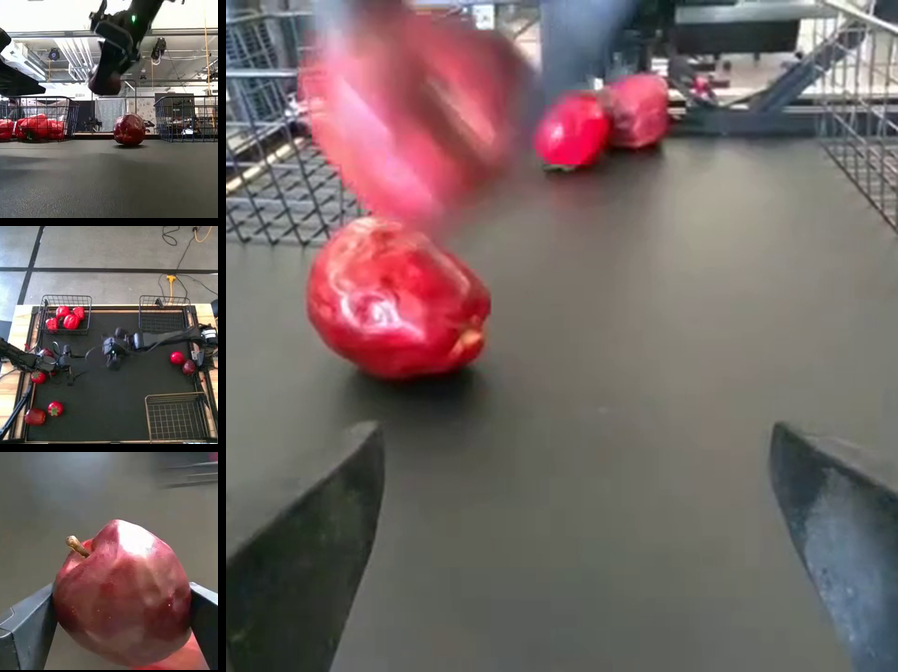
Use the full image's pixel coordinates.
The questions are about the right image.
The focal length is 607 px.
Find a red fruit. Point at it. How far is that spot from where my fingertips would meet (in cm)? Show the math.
Where the fingertips would meet: at (581, 446), depth ≈ 11.0 cm
Red fruit: at (396, 298), depth ≈ 26.6 cm
Forward = object depth - fingertip depth = 26.6 - 11.0 = 15.6 cm
Right of the fingertips ≈ -6.7 cm
Down from the fingertips ≈ -3.8 cm
Total distance = √(forward² + right² + down²) = √(15.6² + (-6.7)² + (-3.8)²) = 17.4 cm
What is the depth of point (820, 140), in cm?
55.2
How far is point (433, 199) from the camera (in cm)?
19.8
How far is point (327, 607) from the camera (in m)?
0.083
